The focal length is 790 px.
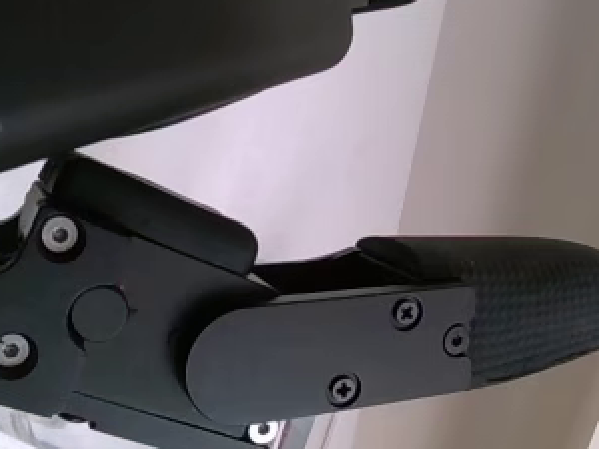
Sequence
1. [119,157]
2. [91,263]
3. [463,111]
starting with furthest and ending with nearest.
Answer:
[463,111] > [119,157] > [91,263]

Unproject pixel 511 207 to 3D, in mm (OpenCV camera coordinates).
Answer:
(163, -13, 609)

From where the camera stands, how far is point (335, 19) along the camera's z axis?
94 millimetres

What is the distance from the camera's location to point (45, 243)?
0.087m

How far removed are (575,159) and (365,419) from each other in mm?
291

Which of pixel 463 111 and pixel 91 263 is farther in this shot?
pixel 463 111

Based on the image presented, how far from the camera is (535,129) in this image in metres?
0.586

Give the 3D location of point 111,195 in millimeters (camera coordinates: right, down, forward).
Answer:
(-22, -3, 91)

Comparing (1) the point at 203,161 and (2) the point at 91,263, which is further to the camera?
(1) the point at 203,161

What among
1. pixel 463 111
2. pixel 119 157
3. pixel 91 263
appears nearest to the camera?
pixel 91 263

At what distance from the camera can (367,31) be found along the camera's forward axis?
1.566ft

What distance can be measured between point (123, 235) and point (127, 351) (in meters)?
0.014

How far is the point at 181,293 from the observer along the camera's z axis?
0.092 meters

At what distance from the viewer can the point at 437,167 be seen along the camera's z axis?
0.625 m

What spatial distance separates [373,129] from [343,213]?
0.061m

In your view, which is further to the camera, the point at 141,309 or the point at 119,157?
the point at 119,157

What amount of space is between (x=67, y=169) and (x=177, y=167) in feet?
0.761

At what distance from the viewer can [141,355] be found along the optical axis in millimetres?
92

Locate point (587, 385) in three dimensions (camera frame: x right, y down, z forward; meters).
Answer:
(0.213, 0.119, 0.584)

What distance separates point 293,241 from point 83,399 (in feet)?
1.207

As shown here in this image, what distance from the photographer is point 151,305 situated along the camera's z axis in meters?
0.091

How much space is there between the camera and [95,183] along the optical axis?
91 mm

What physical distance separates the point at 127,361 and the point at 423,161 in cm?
55.5
